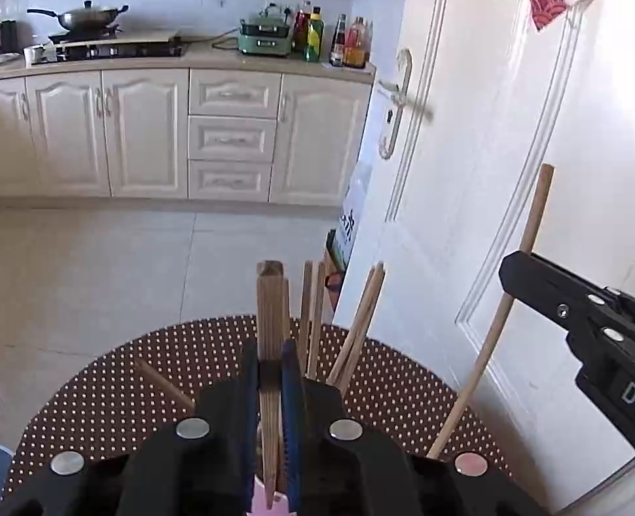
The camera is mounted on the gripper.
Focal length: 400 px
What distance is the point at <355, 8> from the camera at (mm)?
The camera is 1829 mm from the point at <355, 8>.
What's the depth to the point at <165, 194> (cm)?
Looks like 188.7 cm.
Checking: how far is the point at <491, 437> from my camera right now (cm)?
I'd say 43.1 cm.
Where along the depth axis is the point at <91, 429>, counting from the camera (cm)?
Roughly 34.8 cm.
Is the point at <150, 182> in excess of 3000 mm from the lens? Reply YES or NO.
NO
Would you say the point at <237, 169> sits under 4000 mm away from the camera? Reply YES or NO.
YES
